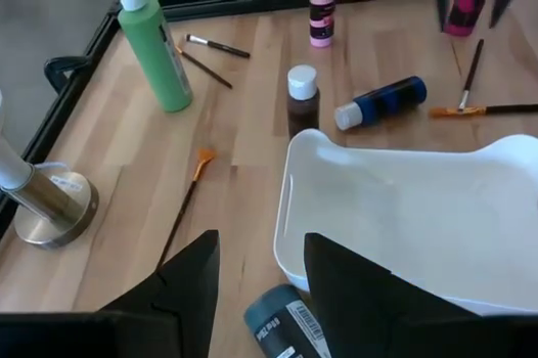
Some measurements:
Q: In the image from the wrist camera, what shift lines the gripper up on the dark bottle at x=285, y=326 (centimetres)? Number only. Count right and up as positive.
A: [2.9, -12.3]
Q: To get my fingers lined up with the white tray at x=393, y=205, which way and how far do I move sideways (centimetres)? Number only. Positive means right.
A: 14.5
Q: By how much should the gripper move forward to bring its tips level with the dark bottle at x=285, y=326 (centimetres)? Number only.
A: 9.6
Q: Need depth of the white tray at x=393, y=205 from the camera. Use centimetres. Number only.
A: 31.9
